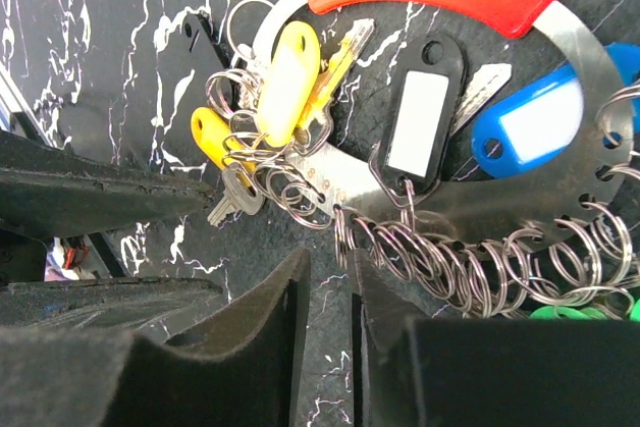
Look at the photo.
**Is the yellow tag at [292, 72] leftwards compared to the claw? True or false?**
True.

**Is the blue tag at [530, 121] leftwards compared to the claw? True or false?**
False.

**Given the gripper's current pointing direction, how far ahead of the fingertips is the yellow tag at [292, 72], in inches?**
1.9in more.

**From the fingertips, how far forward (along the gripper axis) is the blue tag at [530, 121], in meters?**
About 0.008m along the axis.

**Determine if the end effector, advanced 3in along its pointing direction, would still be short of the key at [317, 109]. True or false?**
False.

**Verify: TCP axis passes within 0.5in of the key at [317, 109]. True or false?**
False.

